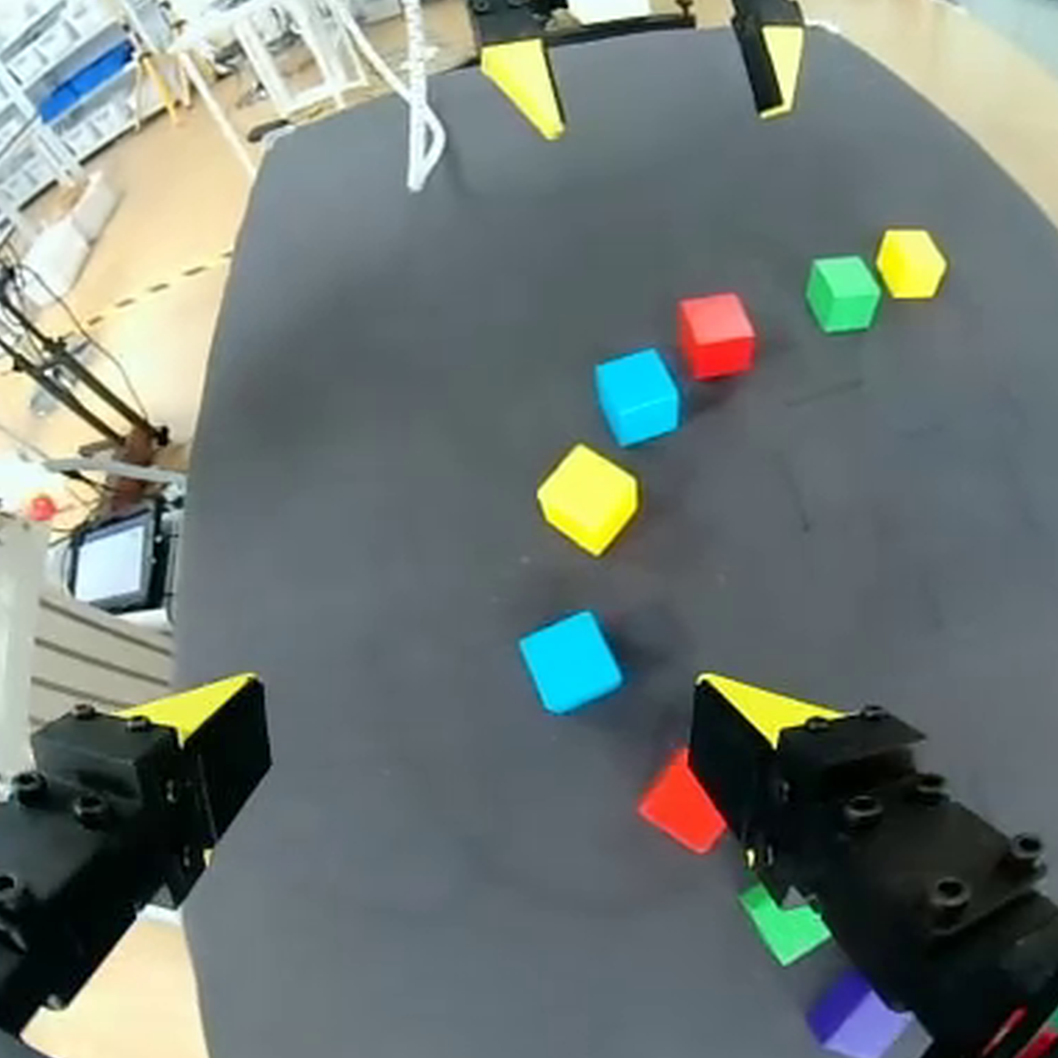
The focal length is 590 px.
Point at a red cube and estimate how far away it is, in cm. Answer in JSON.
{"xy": [714, 324], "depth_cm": 26.8}
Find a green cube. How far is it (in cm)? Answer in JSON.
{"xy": [845, 288], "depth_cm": 26.1}
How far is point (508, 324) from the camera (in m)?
0.334
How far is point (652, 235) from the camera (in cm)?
34.4
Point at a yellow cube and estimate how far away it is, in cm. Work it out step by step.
Location: (588, 491)
Edge pixels: (563, 530), (616, 465)
Apparent size = sqrt((616 - 563)^2 + (530 - 465)^2) = 84 px
Actual size ≈ 3.5 cm
Depth = focal length * actual size / apparent size = 590 * 3.5 / 84 = 24.6 cm
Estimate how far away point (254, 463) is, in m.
0.331
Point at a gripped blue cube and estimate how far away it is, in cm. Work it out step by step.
Location: (572, 664)
Edge pixels: (532, 680), (608, 646)
Apparent size = sqrt((608 - 532)^2 + (680 - 646)^2) = 83 px
Actual size ≈ 3.1 cm
Depth = focal length * actual size / apparent size = 590 * 3.1 / 83 = 22.0 cm
